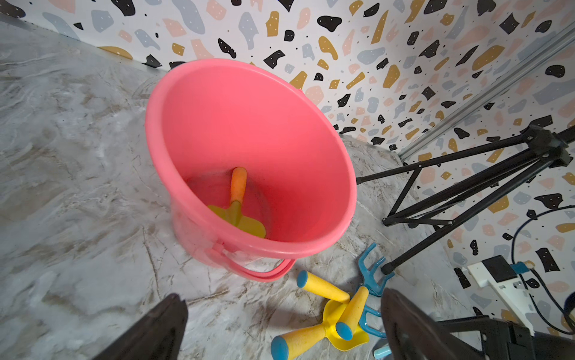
| Image vertical correction to aim the jaws at the pink bucket located at (249, 125) | Up. |
| the pink bucket located at (249, 125) offset left or right of the gripper | 5.0 centimeters to the left. |
| end effector approach distance the trowel located at (238, 215) | 15.0 centimeters. |
